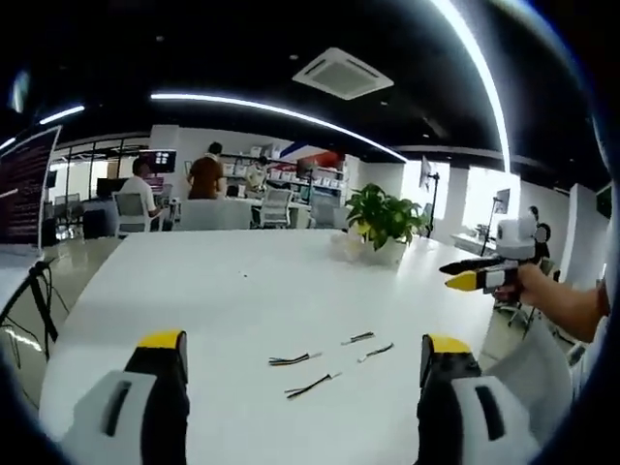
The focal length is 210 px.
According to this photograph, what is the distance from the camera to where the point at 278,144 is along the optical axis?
17.888 ft

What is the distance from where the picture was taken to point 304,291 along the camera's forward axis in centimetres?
54.4

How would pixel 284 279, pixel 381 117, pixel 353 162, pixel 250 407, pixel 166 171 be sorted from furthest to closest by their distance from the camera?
pixel 353 162 > pixel 381 117 > pixel 166 171 > pixel 284 279 > pixel 250 407

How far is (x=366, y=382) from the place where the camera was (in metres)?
0.26

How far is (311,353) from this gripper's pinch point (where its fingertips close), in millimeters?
241

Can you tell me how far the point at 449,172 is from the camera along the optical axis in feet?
14.83

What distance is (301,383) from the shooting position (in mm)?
249

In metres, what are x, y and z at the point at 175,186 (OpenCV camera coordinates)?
(-3.334, -1.381, 4.269)

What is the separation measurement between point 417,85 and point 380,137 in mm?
2861

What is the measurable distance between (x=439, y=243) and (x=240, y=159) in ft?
16.43

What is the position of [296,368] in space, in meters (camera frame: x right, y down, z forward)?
(-0.017, 0.201, 0.279)

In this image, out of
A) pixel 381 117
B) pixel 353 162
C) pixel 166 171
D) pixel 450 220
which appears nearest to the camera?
pixel 166 171

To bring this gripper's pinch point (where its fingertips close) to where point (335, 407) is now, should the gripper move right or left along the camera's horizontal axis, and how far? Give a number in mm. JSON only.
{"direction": "right", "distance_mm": 41}

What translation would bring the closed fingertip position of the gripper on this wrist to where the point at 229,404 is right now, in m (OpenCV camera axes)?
(-0.100, 0.162, 0.064)

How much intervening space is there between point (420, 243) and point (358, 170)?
5.87 m

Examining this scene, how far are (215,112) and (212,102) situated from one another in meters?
0.58

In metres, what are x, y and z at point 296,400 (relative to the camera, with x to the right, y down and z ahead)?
(-0.015, 0.217, 0.216)

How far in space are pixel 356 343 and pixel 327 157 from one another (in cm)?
666.9

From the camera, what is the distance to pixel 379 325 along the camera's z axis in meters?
0.41

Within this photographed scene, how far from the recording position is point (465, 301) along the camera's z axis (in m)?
0.53

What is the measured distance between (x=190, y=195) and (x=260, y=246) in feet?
6.09

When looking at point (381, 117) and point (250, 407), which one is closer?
point (250, 407)

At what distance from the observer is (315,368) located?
28.2 centimetres

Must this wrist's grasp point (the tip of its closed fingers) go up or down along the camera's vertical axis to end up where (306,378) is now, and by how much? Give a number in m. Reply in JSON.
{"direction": "down", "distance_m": 0.157}

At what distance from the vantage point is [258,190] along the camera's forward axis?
4.10 metres

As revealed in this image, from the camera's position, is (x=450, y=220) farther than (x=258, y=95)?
Yes
